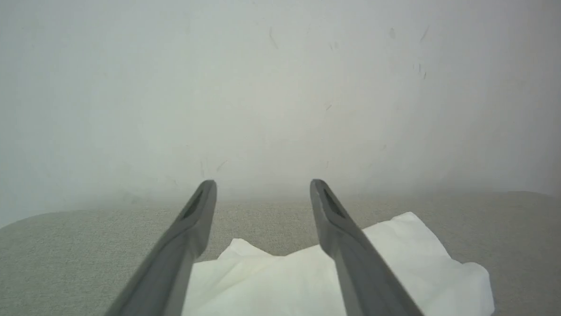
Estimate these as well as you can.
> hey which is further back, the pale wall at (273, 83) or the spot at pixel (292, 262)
the pale wall at (273, 83)
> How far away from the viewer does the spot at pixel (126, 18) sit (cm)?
30.9 cm
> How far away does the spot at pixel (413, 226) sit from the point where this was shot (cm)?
35.1 cm
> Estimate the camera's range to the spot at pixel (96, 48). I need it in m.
0.321 m
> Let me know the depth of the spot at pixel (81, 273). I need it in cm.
24.0 cm
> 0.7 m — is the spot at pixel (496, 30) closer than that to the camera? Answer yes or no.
yes
